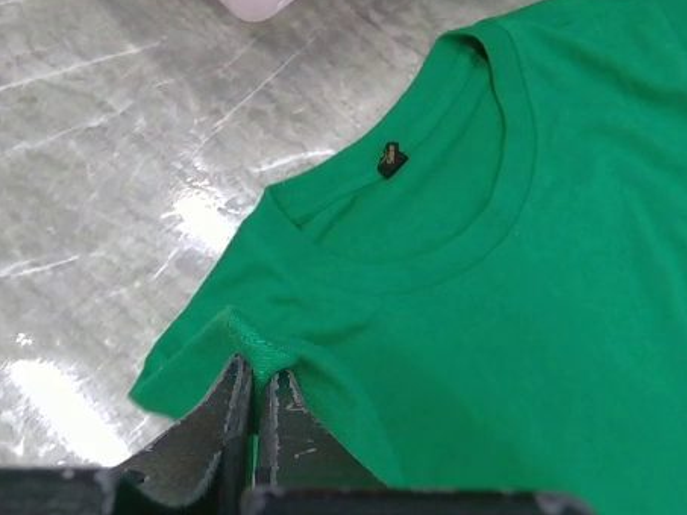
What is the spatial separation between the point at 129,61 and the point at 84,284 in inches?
5.08

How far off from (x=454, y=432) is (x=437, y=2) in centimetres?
24.6

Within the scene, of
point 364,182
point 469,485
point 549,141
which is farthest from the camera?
point 549,141

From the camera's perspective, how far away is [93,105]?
0.323 m

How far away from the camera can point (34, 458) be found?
0.276 m

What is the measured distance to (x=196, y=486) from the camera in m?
0.069

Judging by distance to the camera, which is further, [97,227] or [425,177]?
[425,177]

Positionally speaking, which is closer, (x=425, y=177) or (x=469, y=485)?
(x=469, y=485)

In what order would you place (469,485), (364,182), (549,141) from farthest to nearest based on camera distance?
1. (549,141)
2. (364,182)
3. (469,485)

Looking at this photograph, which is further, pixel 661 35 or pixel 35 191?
pixel 661 35

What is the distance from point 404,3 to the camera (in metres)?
0.361

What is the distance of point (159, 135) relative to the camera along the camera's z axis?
32.3 centimetres

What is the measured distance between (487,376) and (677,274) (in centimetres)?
12.2

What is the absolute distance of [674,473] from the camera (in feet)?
1.038

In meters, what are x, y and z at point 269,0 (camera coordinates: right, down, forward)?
(-0.039, -0.133, 0.313)

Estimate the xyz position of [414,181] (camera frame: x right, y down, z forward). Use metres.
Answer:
(0.038, -0.041, 0.333)

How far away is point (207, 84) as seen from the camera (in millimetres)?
334

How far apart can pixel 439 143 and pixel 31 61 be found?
0.762ft

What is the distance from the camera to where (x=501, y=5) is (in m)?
0.369

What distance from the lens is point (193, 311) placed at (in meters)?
0.298

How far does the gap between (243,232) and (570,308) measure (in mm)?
180

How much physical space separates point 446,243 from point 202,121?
0.149 meters

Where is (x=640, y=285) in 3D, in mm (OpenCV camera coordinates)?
(161, 16, 337)
